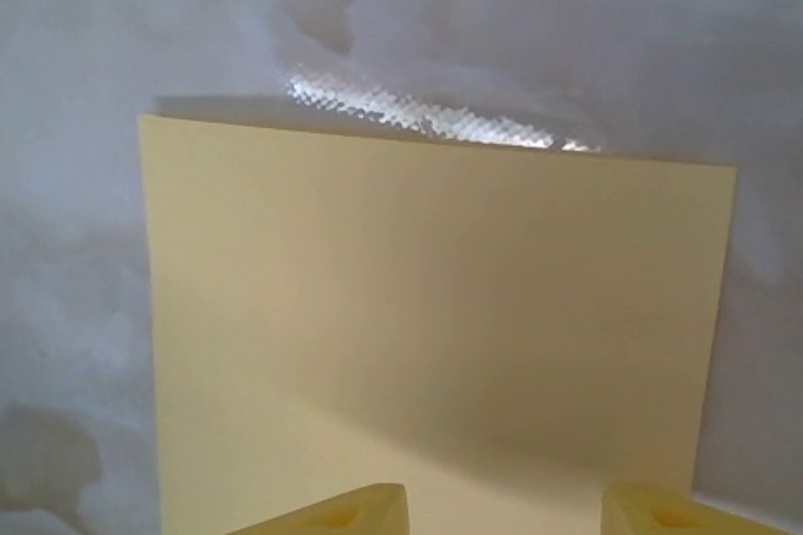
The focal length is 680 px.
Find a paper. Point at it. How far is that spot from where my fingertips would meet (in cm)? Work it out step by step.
Where the fingertips would meet: at (507, 515), depth ≈ 9.3 cm
Paper: at (433, 303), depth ≈ 10.8 cm
Ahead = object depth - fingertip depth = 10.8 - 9.3 = 1.5 cm
Right of the fingertips ≈ -1.2 cm
Down from the fingertips ≈ -2.8 cm
Total distance = √(ahead² + right² + down²) = √(1.5² + (-1.2)² + (-2.8)²) = 3.4 cm
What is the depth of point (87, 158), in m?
0.12
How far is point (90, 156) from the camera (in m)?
0.12
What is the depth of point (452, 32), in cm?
9.9
